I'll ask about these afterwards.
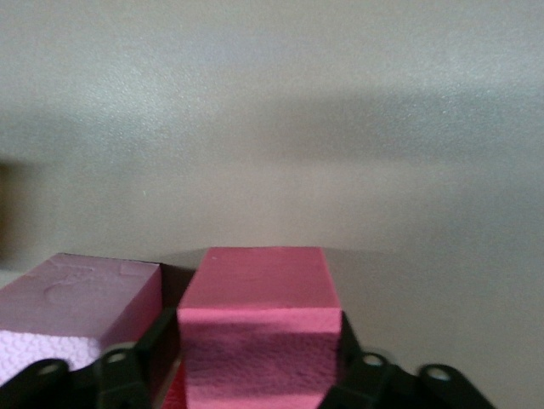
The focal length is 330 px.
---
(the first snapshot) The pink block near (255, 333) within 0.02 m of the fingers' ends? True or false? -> false
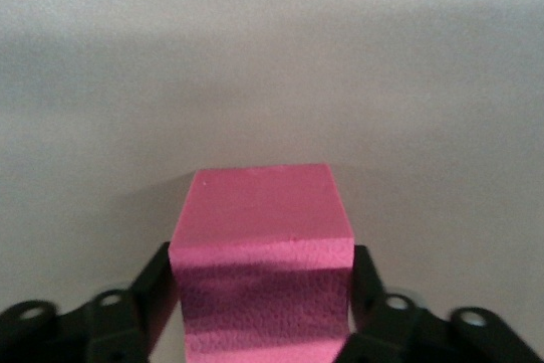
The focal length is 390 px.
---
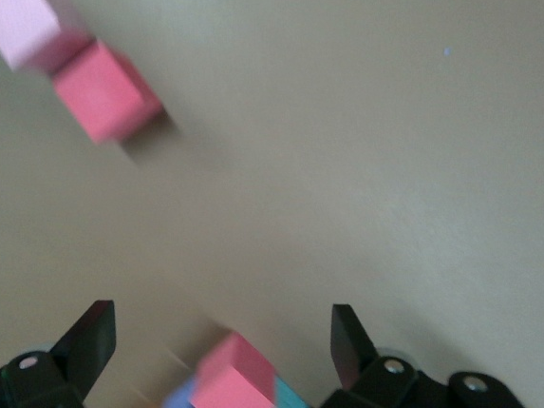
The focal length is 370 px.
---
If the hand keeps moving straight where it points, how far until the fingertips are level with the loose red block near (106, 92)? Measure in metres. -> 0.163 m
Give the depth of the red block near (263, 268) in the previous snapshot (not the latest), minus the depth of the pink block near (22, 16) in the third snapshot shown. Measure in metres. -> -0.180 m
